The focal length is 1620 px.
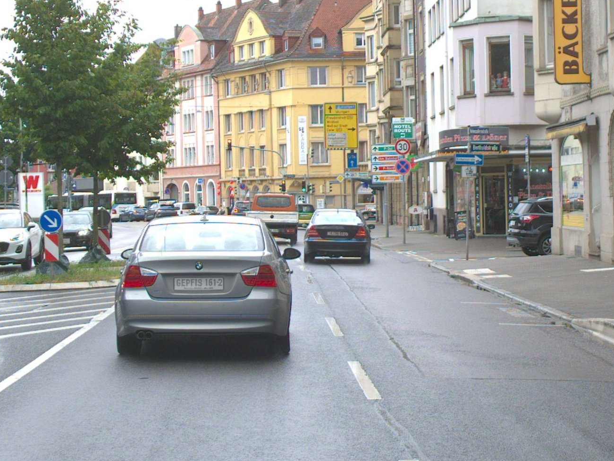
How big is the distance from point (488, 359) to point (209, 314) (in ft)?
10.2

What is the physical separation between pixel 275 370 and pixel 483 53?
144 feet

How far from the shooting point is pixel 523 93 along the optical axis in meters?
55.6

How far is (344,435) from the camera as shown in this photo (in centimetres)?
1087

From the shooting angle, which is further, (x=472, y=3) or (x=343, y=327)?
(x=472, y=3)

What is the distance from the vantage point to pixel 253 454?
989cm

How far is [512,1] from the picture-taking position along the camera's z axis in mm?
55985

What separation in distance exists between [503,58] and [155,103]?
72.3ft

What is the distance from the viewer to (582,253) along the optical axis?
40.1 m

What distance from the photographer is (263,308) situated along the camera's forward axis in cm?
1502

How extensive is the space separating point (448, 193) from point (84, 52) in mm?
44288

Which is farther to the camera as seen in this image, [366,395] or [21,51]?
[21,51]

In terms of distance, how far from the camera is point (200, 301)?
15038mm

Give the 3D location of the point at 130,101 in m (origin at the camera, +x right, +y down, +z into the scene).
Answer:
(-3.46, -2.50, 31.60)

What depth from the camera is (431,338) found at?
18622 millimetres

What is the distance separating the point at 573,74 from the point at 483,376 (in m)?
22.8

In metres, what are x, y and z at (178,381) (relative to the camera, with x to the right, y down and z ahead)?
(-1.11, 1.29, 13.96)

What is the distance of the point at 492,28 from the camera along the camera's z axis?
5602 cm

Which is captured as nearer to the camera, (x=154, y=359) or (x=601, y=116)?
(x=154, y=359)

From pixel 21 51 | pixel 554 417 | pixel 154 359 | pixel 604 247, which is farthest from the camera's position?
pixel 604 247

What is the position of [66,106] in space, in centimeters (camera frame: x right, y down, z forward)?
(-452, -232, 3028)

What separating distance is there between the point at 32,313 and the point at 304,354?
810 centimetres

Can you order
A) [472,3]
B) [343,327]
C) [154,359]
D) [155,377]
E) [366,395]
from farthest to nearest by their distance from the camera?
1. [472,3]
2. [343,327]
3. [154,359]
4. [155,377]
5. [366,395]
